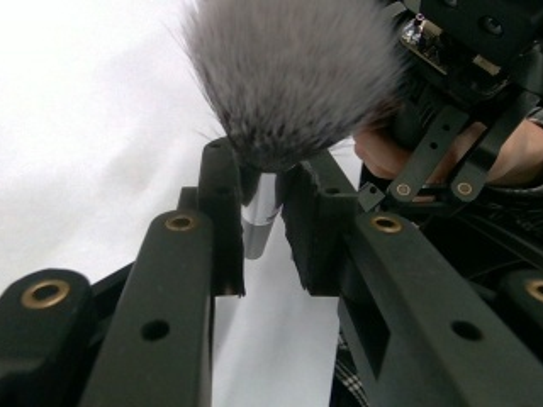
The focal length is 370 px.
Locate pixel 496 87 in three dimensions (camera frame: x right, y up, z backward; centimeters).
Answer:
(9.6, 5.0, -16.6)

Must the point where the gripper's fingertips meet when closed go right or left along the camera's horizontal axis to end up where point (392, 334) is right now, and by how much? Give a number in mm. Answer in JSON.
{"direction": "right", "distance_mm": 25}

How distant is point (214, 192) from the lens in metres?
0.087

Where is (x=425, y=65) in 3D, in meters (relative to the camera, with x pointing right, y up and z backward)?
(0.070, 0.063, -0.174)

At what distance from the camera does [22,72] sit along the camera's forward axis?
0.750 ft

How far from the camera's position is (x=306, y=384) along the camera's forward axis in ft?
0.703

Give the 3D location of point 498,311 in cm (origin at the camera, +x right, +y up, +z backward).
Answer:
(4.0, -1.9, -6.9)

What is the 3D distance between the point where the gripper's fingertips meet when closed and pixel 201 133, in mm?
204

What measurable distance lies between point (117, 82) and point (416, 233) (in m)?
0.267

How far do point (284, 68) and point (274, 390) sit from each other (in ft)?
0.587

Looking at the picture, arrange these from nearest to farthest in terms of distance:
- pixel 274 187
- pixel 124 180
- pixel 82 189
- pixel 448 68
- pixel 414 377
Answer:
pixel 414 377
pixel 274 187
pixel 448 68
pixel 82 189
pixel 124 180

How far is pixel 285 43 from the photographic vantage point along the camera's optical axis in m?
0.074

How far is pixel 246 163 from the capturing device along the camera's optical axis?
0.305ft

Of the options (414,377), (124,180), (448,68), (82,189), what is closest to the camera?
(414,377)

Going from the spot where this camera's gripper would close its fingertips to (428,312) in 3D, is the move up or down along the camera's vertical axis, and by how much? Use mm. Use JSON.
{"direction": "down", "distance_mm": 21}

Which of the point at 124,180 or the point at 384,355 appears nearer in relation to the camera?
the point at 384,355

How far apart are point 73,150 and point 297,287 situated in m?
0.171

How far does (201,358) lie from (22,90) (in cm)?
24.4

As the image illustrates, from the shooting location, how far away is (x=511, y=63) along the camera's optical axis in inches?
6.41

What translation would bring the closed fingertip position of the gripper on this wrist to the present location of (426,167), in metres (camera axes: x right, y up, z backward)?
(0.069, 0.011, -0.054)

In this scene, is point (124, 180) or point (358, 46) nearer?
point (358, 46)

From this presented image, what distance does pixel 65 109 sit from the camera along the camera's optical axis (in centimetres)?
23.1

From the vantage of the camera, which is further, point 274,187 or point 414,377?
point 274,187

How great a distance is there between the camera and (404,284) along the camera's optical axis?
64mm

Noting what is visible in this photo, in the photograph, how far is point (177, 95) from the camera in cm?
31.0

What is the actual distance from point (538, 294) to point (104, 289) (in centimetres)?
8.0
